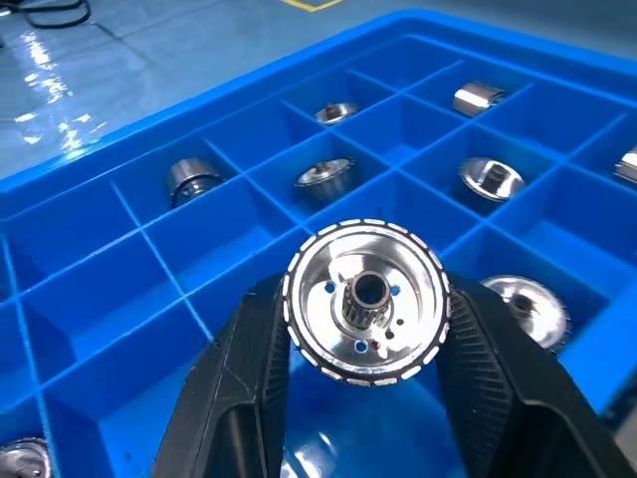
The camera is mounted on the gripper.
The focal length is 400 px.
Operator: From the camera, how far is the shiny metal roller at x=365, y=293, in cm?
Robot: 8.8 cm
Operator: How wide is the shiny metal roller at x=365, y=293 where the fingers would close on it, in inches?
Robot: 1.4 in
